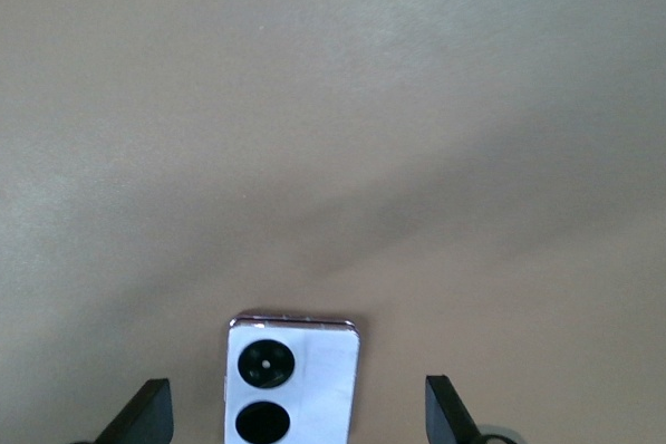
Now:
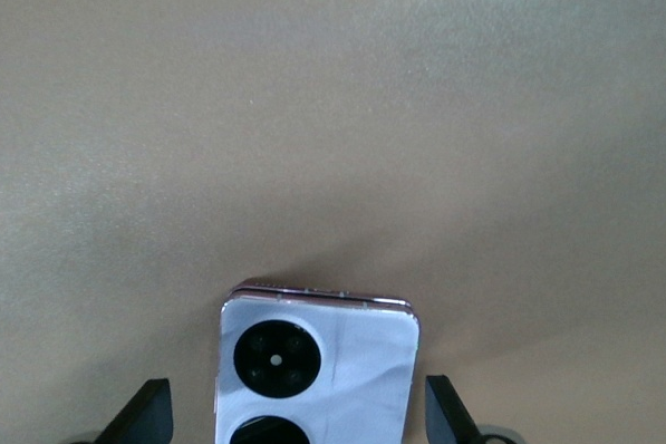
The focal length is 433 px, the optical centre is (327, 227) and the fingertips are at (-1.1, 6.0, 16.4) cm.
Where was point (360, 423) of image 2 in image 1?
[322, 403]
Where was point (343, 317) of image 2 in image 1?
[309, 335]
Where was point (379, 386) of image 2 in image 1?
[334, 378]
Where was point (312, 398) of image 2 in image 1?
[290, 388]
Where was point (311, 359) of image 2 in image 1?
[288, 363]
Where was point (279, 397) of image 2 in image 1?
[268, 388]
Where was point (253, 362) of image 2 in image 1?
[251, 366]
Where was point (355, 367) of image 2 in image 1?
[317, 366]
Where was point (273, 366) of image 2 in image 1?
[264, 368]
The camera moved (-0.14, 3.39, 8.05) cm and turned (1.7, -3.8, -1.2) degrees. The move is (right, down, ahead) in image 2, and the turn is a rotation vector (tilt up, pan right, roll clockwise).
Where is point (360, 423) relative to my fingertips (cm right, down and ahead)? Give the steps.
Match in image 1: (322, 403)
Lens distortion: small
With the camera's turn undone = (322, 403) rotated by (-1.7, 3.8, 1.2) degrees = (347, 419)
Disparity in x = 347 - 360 = -13 px
Pixels from centre = 347 - 327 = 20 px
Depth = (focal length × move right - pixels from centre × move ahead) / disparity = (433 × (-0.14) - 20 × 8.05) / (-13) = (-60.62 - 161) / (-13) = -221.62 / (-13) = 17.0 cm
Right of the camera = (x - centre x) × depth / focal length = (360 - 327) × 17.0 / 433 = 1.3 cm
Down from the camera = (y - centre y) × depth / focal length = (423 - 227) × 17.0 / 433 = 7.7 cm
Offset = (right, down, depth) - fingertips = (1.3, 7.7, 17.0) - (-1.1, 6.0, 16.4) = (2.4, 1.7, 0.6) cm
Between the fingers? no
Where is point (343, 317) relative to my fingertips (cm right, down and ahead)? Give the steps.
Match in image 1: (309, 335)
Lens distortion: small
With the camera's turn undone = (309, 335) rotated by (-1.7, 3.8, 1.2) degrees = (335, 349)
Disparity in y = 349 - 317 = 32 px
Pixels from centre = 349 - 227 = 122 px
Depth = (focal length × move down - pixels from centre × move ahead) / disparity = (433 × 3.39 - 122 × 8.05) / 32 = (1467.87 - 982.1) / 32 = 485.77 / 32 = 15.2 cm
Right of the camera = (x - centre x) × depth / focal length = (343 - 327) × 15.2 / 433 = 0.6 cm
Down from the camera = (y - centre y) × depth / focal length = (317 - 227) × 15.2 / 433 = 3.2 cm
Offset = (right, down, depth) - fingertips = (0.6, 3.2, 15.2) - (-1.1, 6.0, 16.4) = (1.7, -2.8, -1.2) cm
Between the fingers? no
